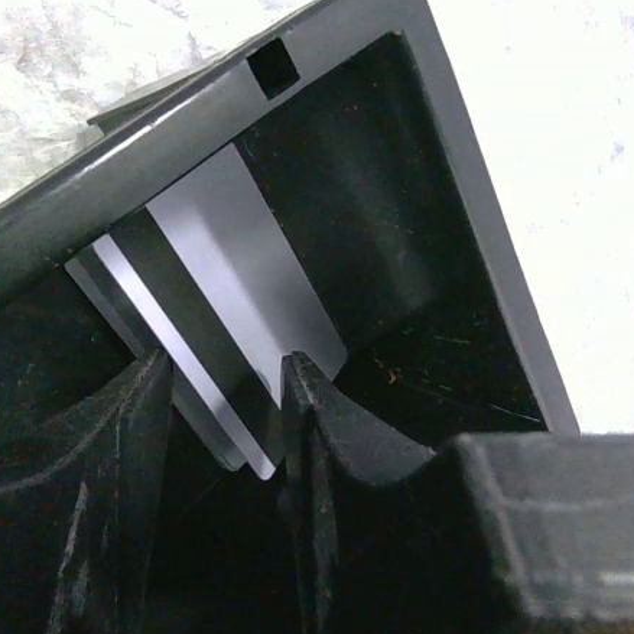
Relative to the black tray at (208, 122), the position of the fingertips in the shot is lower.
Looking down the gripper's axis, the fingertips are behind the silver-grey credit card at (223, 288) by 0.02 metres.
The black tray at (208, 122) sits 0.08 metres from the gripper's fingertips.
